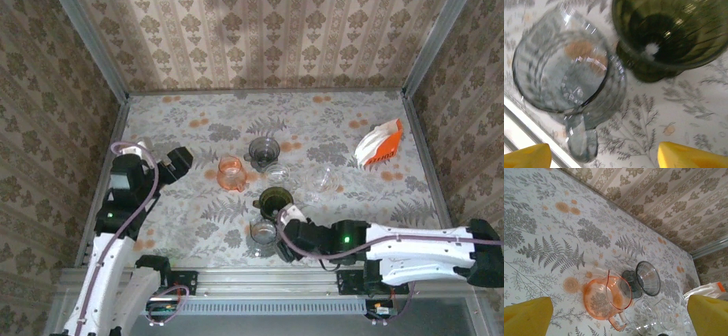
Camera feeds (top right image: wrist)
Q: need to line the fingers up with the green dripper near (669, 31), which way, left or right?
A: Looks like right.
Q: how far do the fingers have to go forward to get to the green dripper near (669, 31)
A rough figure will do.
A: Close to 5 inches.
